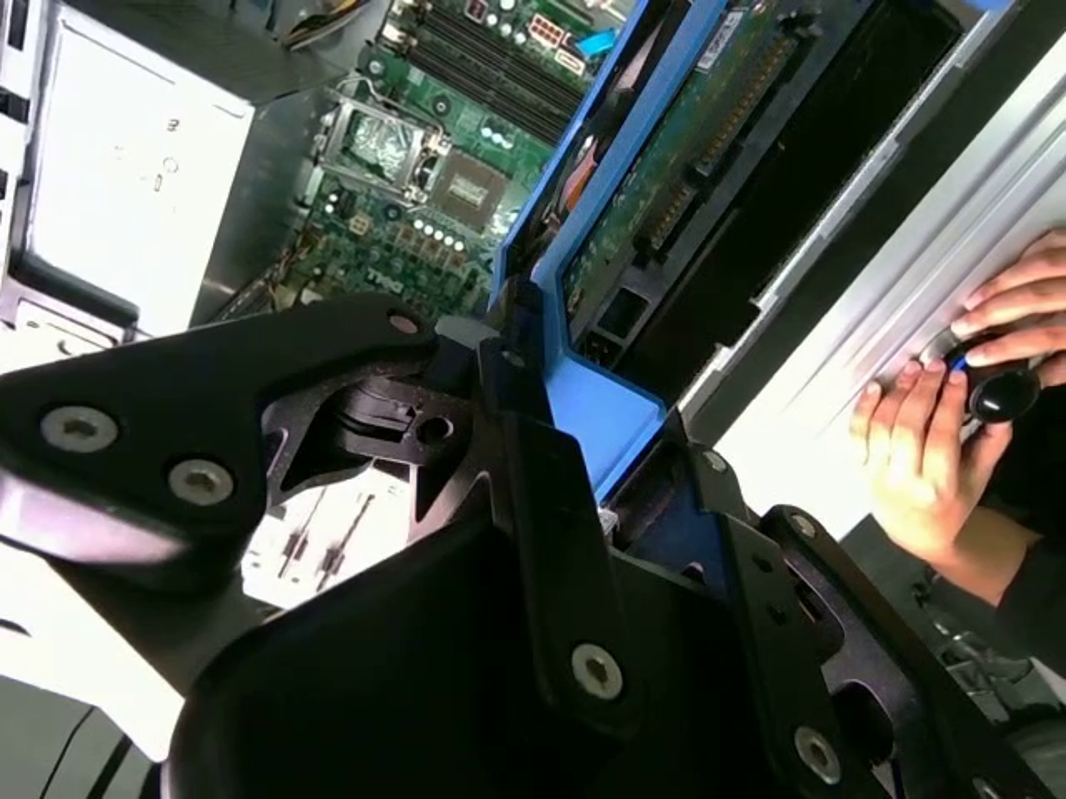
Before I do anything, I need to know how wide the processor chip at (468, 190) is.
(A) 8.9 centimeters
(B) 4.2 centimeters
(B)
